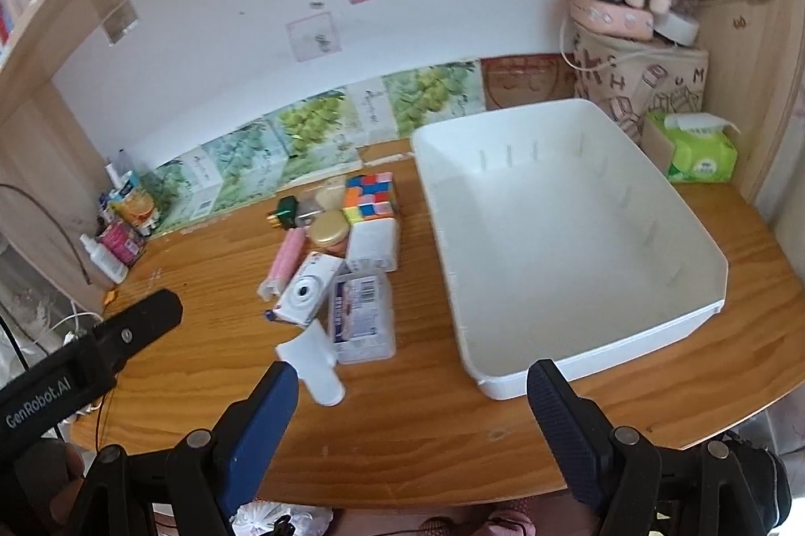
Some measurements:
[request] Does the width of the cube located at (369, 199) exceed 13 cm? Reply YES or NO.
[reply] NO
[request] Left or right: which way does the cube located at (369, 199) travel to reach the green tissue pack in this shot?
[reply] right
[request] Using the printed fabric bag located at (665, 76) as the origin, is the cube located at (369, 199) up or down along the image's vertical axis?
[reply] down
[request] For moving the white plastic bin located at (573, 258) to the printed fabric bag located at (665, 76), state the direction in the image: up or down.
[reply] up
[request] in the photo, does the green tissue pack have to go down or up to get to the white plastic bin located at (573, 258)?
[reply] down
